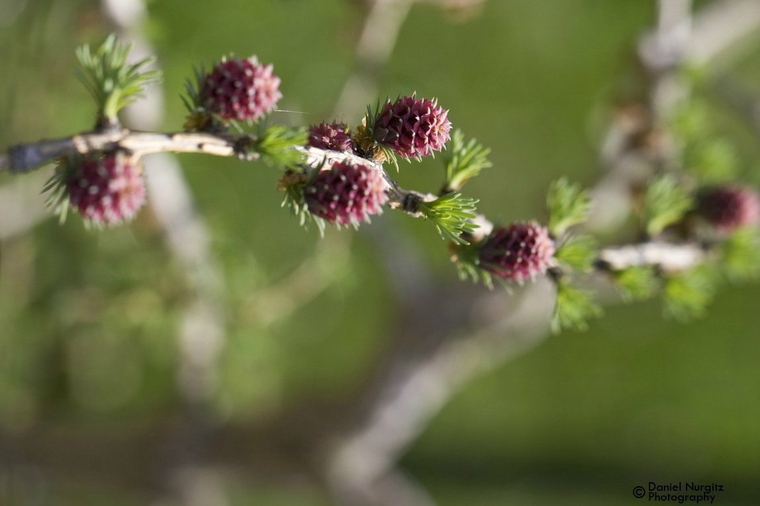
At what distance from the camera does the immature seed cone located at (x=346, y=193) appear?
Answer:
104 millimeters
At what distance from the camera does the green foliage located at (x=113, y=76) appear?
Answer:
108 millimeters
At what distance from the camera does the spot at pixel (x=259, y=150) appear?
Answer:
106 millimeters
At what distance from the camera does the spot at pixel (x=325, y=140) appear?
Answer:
110 millimeters
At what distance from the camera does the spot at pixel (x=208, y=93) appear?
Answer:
109 millimeters
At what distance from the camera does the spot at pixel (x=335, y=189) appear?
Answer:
105 millimeters
